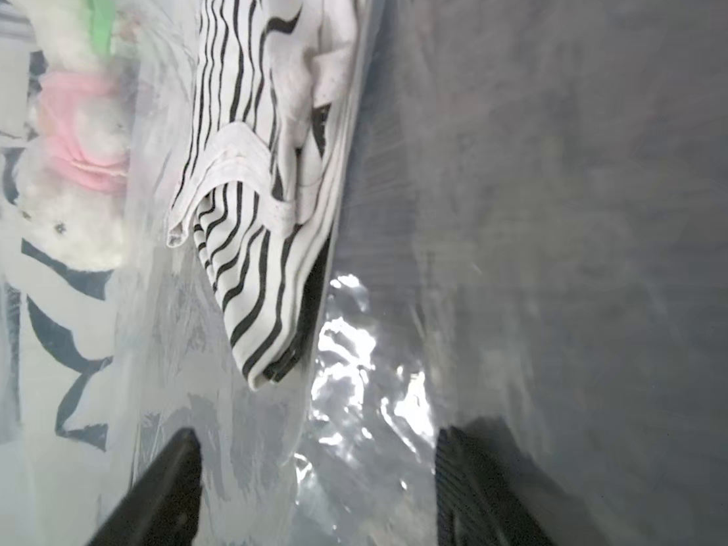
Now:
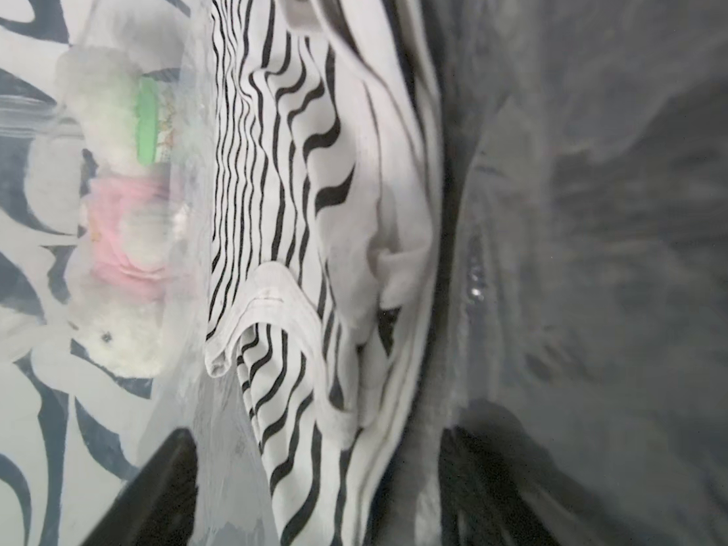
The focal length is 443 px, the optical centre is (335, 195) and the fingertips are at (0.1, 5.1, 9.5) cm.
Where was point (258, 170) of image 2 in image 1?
[218, 43]
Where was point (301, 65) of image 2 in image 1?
out of view
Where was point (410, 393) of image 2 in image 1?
[339, 188]
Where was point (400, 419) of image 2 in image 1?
[330, 212]
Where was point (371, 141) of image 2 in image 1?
out of view
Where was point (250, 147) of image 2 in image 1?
[211, 23]
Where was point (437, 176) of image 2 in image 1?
out of view
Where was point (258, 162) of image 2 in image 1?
[218, 36]
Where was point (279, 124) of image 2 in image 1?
out of view
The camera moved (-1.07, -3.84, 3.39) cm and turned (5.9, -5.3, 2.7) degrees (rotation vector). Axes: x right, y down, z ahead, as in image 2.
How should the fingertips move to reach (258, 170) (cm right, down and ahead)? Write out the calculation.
Same point in image 1: (218, 43)
Lens distortion: small, but non-square pixels can throw off triangulation
Depth ≈ 18.0 cm
Right of the camera = (x - centre x) · depth / focal length = (258 - 335) · 18.0 / 443 = -3.1 cm
Down from the camera = (y - centre y) · depth / focal length = (170 - 195) · 18.0 / 443 = -1.0 cm
Offset = (right, down, depth) - fingertips = (-3.1, -1.0, 18.0) - (0.1, 5.1, 9.5) = (-3.2, -6.1, 8.5) cm
Between the fingers? no
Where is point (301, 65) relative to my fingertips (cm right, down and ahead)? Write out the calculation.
Same point in image 1: out of view, so can't triangulate
Depth ≈ 14.1 cm
Right of the camera ≈ -1.1 cm
Down from the camera ≈ -3.9 cm
Offset = (right, down, depth) - fingertips = (-1.1, -3.9, 14.1) - (0.1, 5.1, 9.5) = (-1.2, -9.0, 4.6) cm
Between the fingers? no
